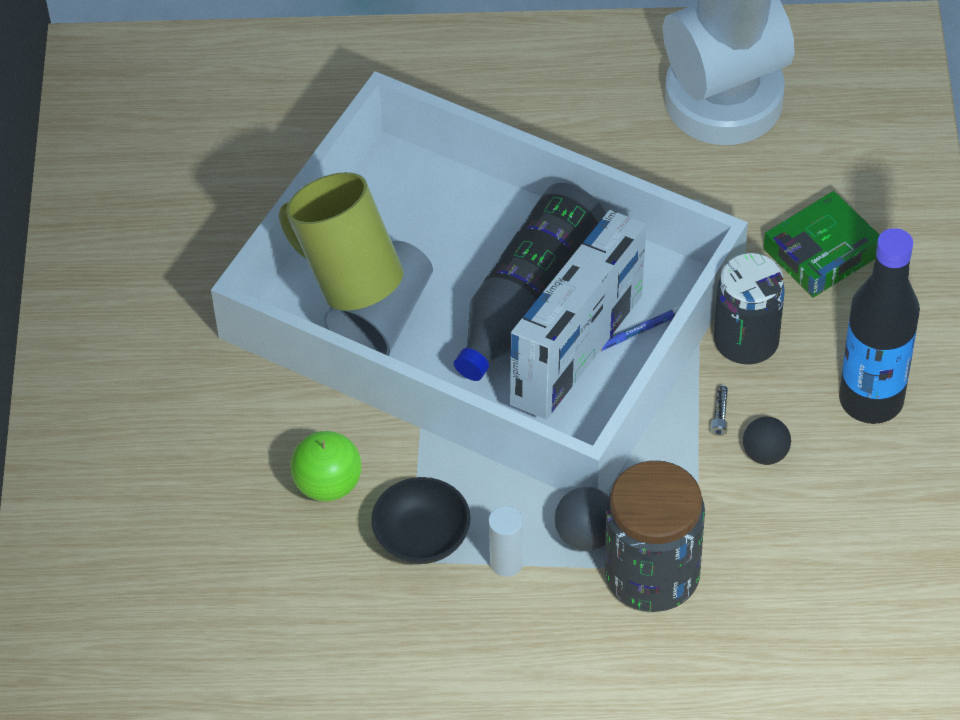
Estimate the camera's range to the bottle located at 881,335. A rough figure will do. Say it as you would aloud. two hundred fifty-one centimetres
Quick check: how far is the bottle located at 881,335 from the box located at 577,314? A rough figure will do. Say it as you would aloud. twenty-seven centimetres
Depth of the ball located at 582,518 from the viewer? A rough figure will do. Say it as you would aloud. two hundred fifty centimetres
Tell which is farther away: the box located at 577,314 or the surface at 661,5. the surface at 661,5
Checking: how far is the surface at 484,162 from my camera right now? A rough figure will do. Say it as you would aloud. two hundred seventy-eight centimetres
